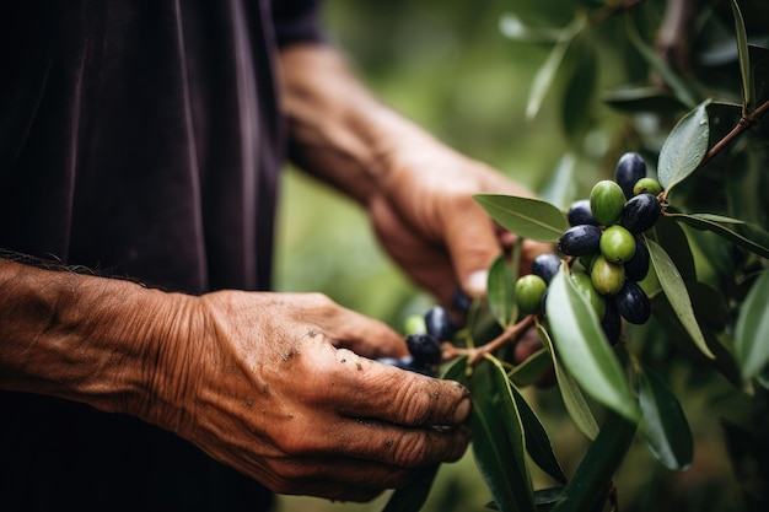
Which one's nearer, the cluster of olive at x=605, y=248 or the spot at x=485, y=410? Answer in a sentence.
The cluster of olive at x=605, y=248 is nearer the lens.
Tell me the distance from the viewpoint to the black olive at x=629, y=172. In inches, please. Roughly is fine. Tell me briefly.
Roughly 16 inches.
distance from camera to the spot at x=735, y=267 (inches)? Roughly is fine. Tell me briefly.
Close to 18 inches.
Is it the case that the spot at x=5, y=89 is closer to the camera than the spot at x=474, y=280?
Yep
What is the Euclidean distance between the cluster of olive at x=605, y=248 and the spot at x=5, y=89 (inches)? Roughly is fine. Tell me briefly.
Close to 12 inches.
